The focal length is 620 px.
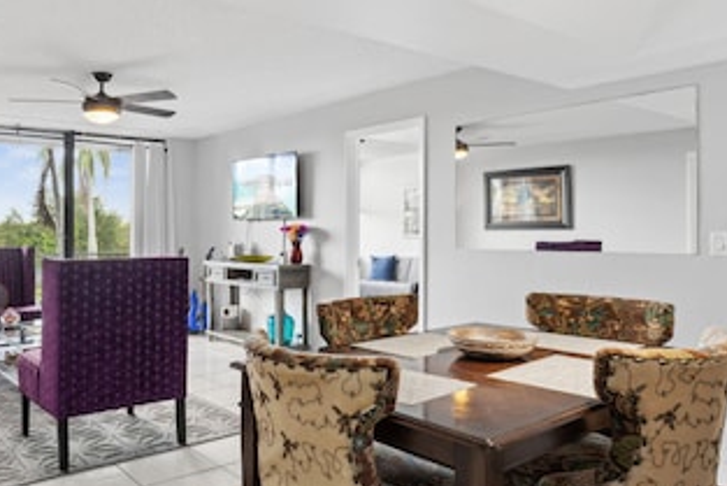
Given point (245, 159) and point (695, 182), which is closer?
point (695, 182)

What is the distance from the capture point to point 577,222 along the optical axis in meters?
4.07

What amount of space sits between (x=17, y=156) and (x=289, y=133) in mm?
3090

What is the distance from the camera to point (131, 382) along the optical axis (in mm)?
3236

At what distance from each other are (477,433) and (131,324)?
7.33ft

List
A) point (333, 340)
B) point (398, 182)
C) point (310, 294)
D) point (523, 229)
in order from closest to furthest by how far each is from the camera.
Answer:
point (333, 340), point (523, 229), point (310, 294), point (398, 182)

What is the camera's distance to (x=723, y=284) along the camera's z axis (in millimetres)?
3606

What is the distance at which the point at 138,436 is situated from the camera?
140 inches

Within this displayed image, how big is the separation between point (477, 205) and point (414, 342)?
2.05 m

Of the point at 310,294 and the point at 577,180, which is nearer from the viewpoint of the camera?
the point at 577,180

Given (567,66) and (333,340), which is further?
(567,66)

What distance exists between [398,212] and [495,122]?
3.89m

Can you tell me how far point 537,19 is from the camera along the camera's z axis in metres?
2.68

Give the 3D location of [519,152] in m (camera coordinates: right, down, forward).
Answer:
(0.98, -0.61, 4.31)

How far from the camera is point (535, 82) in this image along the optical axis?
165 inches

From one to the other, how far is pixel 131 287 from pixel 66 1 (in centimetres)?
153

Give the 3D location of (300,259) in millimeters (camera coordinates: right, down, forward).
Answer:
(-648, 149, 6022)

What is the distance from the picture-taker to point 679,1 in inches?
121

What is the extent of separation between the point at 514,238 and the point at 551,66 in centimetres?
124

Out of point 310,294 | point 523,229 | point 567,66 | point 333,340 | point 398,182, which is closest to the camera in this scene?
point 333,340

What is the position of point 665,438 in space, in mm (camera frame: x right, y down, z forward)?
(748, 493, 1764)

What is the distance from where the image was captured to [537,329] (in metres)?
3.23

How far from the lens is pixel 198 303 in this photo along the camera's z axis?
704 centimetres
